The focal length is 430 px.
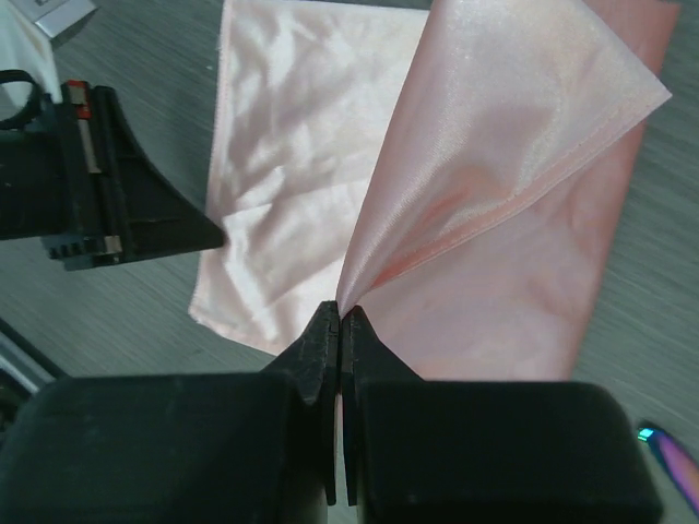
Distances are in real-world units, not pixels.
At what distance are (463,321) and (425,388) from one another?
9.07 inches

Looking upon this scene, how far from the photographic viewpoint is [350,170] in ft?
0.920

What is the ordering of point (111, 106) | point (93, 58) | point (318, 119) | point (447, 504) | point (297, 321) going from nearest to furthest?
point (447, 504), point (111, 106), point (318, 119), point (297, 321), point (93, 58)

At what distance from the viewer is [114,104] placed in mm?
238

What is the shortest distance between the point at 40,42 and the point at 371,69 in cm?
17.7

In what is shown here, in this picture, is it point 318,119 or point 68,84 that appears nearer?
point 68,84

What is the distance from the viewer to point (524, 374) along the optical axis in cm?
25.7

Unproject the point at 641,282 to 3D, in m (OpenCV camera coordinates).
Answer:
(0.162, 0.012, 0.236)

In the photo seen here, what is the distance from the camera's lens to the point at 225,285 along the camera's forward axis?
0.328 m

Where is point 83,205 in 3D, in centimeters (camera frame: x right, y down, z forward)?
(-13.8, -2.9, 21.9)

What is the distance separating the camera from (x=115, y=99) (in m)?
0.239

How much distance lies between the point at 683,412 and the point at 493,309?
120 mm

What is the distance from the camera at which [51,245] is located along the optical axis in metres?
0.249

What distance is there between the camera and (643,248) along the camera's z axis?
233 mm

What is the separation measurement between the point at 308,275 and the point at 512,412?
271 millimetres

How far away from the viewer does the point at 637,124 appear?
0.218 m

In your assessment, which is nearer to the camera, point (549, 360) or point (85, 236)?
point (85, 236)
